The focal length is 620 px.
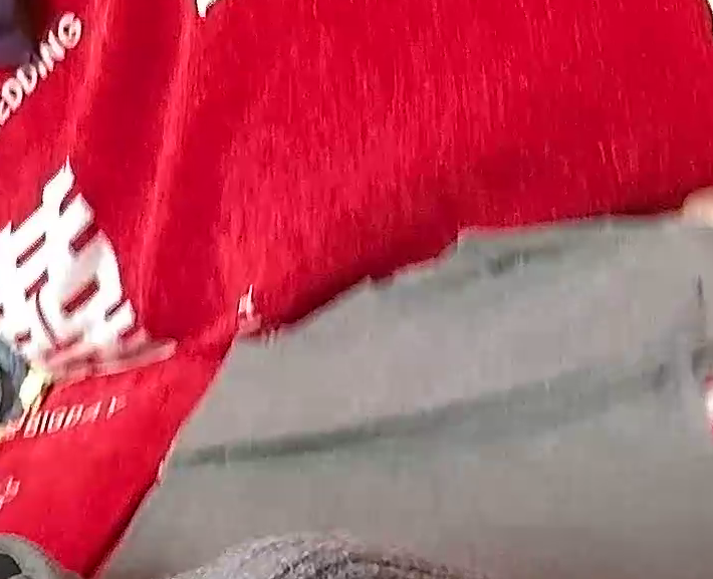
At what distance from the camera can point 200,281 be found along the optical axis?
664 millimetres

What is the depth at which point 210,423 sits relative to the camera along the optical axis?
47.4 cm

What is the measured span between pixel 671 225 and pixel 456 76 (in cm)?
18.4

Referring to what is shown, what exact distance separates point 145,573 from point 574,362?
31.0 cm

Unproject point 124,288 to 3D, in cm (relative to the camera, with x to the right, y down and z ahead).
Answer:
(-27.6, -0.8, 71.1)

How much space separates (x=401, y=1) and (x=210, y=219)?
0.965 ft

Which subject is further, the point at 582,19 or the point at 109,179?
the point at 109,179

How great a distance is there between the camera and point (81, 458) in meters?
0.613

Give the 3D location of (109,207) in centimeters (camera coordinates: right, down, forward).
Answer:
(-27.3, -10.4, 66.7)

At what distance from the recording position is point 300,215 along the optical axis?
1.809 feet

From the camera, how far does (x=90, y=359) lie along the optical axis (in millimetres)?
808

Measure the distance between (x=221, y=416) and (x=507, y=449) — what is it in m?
0.254

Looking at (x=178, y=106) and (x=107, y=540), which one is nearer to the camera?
(x=107, y=540)

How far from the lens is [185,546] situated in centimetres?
37.4

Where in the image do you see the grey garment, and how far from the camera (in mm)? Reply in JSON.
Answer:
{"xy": [486, 414], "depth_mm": 332}

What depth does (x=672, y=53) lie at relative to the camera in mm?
360

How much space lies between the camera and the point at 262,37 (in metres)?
0.515

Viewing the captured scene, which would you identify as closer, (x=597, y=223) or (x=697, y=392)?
(x=697, y=392)
